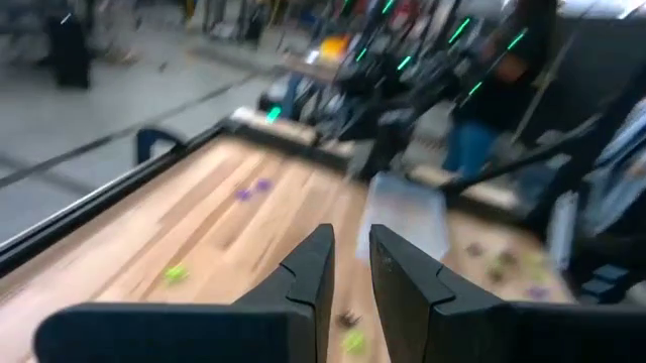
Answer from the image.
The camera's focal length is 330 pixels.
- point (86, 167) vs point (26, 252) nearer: point (26, 252)
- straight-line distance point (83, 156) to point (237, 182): 2.02 m
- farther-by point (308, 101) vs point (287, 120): 0.72 m
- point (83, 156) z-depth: 2.07 m
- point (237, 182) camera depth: 0.61 m
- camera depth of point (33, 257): 0.37 m
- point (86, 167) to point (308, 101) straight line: 1.57 m
